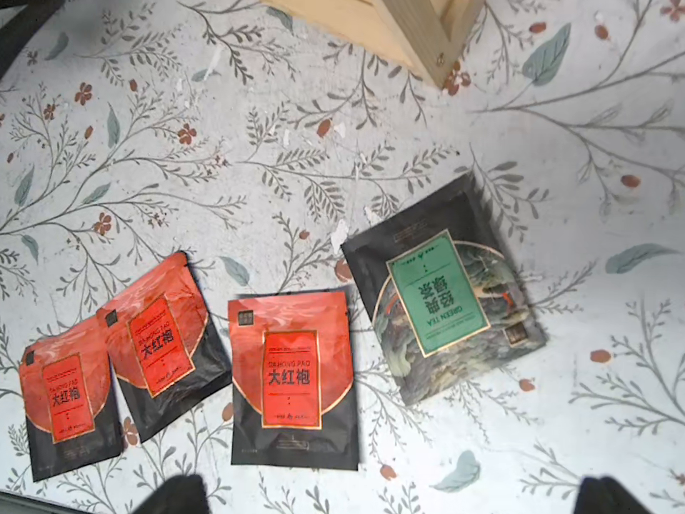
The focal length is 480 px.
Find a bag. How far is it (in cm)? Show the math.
Position in the image: (446, 302)
Endpoints: (371, 319), (508, 259)
Apparent span = sqrt((508 - 371)**2 + (319 - 259)**2) = 150 px
Real span ~ 8.0 cm
Distance = focal length * real span / apparent span = 480 * 8.0 / 150 = 25.6 cm
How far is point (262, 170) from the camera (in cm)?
30.0
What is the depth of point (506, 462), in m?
0.23
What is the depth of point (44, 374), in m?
0.34
